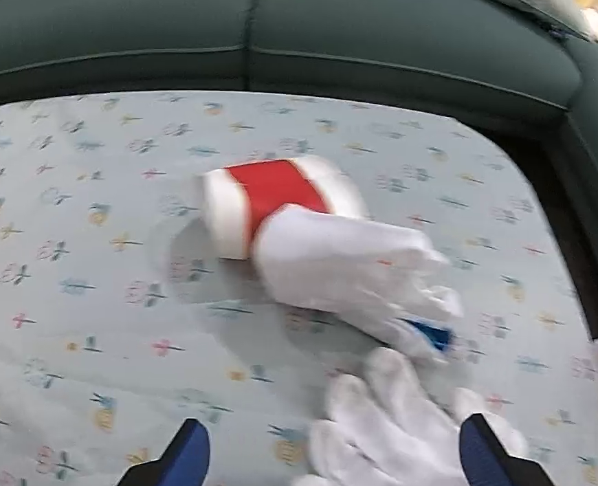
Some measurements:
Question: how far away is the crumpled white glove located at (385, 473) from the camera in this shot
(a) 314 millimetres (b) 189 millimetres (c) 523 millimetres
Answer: b

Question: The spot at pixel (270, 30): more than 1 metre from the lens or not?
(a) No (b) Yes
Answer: a

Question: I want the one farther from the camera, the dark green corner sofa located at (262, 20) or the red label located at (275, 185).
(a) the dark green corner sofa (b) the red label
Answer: a

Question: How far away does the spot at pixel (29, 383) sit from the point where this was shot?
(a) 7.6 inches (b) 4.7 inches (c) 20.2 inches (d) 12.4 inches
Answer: a

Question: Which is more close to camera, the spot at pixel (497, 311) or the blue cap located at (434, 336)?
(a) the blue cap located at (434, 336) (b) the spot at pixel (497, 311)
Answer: a

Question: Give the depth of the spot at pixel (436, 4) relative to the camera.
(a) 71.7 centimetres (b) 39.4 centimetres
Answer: a

